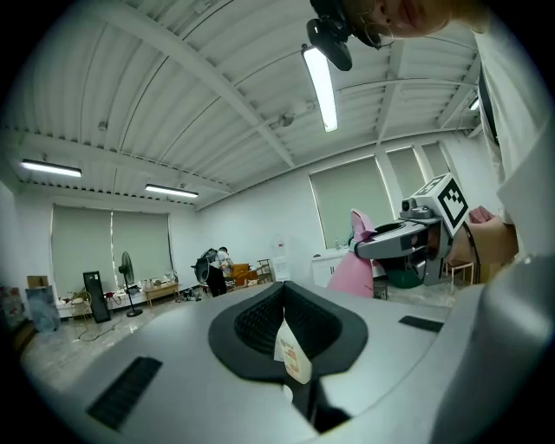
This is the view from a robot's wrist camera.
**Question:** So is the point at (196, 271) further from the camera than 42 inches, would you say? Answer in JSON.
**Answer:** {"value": true}

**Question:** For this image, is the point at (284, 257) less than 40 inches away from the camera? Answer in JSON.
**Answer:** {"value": false}

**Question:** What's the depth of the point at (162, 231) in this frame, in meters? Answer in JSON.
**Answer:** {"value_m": 3.184}

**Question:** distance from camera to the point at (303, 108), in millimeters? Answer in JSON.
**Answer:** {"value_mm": 1209}

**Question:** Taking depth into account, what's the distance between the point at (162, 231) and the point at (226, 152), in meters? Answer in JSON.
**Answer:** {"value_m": 3.202}

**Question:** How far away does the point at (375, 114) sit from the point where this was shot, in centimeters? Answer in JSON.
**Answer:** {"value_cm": 154.4}

